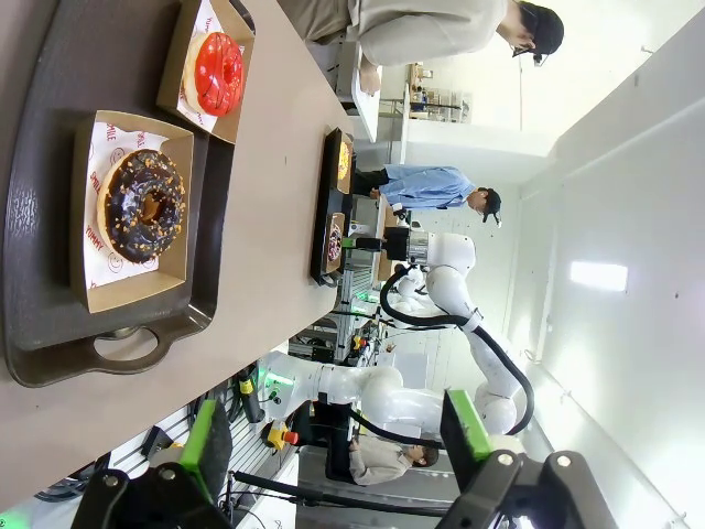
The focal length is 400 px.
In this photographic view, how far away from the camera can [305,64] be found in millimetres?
740

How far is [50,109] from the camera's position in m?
0.212

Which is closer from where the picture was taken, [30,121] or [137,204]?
[30,121]

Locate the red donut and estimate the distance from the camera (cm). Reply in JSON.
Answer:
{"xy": [216, 72], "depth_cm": 35.9}

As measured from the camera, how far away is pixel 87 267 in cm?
27.0

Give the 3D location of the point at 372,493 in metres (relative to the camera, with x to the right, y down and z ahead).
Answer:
(0.306, 2.458, 3.992)

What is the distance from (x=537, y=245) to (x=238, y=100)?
4.896m

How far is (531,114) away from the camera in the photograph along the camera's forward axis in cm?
434.5

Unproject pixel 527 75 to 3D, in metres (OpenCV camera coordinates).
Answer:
(2.315, -2.511, 4.307)

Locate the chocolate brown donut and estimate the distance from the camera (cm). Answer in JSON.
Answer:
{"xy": [147, 206], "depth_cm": 30.3}

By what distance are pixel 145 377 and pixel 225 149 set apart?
0.273m

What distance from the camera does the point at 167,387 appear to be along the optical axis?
1.349ft

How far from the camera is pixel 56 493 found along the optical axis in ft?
1.066

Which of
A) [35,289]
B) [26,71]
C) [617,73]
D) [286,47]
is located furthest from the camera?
[617,73]

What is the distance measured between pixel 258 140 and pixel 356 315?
6.901 feet

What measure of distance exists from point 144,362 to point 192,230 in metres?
0.168

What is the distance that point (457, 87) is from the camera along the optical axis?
15.129 ft

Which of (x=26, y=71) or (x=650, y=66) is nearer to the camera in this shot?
(x=26, y=71)

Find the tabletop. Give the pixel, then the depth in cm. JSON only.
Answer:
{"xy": [274, 220], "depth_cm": 69.7}

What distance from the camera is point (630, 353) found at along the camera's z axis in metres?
2.226
